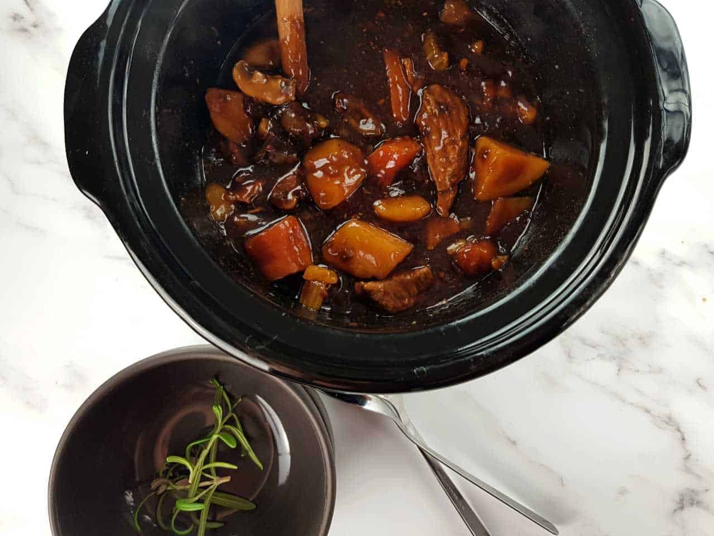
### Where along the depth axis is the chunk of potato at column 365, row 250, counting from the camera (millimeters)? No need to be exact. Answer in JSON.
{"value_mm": 502}

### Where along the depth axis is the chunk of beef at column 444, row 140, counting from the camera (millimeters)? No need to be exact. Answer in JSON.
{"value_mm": 504}

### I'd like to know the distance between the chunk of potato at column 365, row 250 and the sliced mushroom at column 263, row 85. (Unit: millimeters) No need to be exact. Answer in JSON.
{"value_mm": 101}

